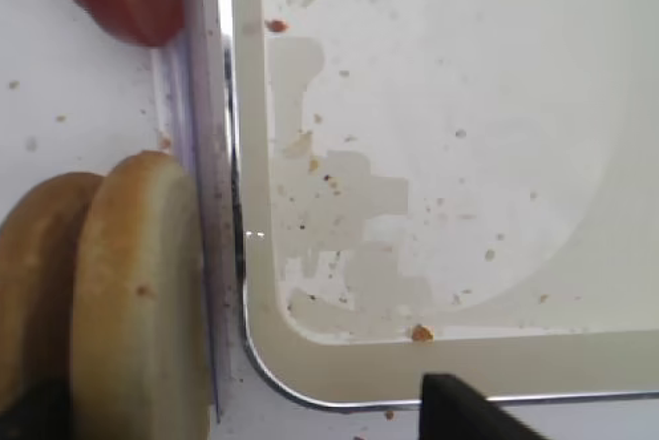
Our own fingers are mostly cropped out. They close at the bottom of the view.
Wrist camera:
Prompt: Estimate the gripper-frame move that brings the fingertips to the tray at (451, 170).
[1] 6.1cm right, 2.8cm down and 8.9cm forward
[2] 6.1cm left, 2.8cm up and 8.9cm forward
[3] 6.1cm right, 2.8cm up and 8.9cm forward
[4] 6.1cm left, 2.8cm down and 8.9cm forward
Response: 3

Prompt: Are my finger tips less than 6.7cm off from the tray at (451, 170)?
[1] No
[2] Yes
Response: 1

